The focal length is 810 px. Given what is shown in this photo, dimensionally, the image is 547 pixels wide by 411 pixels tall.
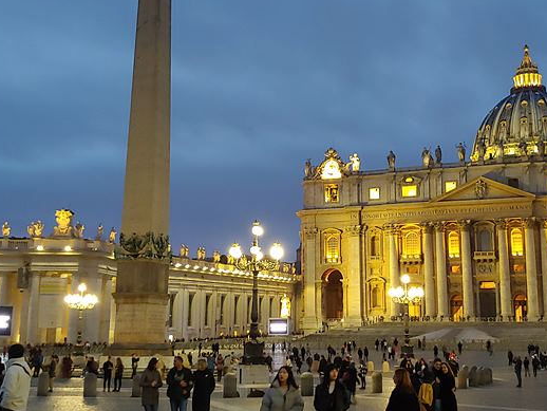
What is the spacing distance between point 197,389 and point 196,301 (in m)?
65.0

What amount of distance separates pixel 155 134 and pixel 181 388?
13200 mm

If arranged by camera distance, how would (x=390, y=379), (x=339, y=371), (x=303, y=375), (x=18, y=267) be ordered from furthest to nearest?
(x=18, y=267), (x=390, y=379), (x=303, y=375), (x=339, y=371)

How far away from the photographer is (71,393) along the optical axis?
2477 centimetres

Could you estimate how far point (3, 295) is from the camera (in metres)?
64.0

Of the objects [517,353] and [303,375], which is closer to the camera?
[303,375]

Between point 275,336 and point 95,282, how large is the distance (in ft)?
59.5

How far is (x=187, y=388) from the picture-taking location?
13.8m

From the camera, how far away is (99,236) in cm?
6373

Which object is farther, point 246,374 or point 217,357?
point 217,357

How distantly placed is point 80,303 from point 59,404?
73.0ft

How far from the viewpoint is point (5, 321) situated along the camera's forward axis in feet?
126

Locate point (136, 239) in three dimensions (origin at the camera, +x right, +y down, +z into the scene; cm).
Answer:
(-419, 102, 2550)

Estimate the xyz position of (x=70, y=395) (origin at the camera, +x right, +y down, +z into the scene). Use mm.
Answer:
(-5757, 5386, 23935)

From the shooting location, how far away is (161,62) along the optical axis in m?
26.2

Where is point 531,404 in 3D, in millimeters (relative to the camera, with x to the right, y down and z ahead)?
(6812, 5234, 21397)

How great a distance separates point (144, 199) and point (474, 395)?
38.2 ft

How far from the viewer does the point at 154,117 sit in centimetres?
2565

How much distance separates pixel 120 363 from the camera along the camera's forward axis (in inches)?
962

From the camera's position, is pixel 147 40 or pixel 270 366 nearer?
pixel 147 40

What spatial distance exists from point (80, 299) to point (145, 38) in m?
20.3

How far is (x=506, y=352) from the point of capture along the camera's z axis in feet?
175

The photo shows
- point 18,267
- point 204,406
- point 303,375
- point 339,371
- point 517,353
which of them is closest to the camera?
point 339,371
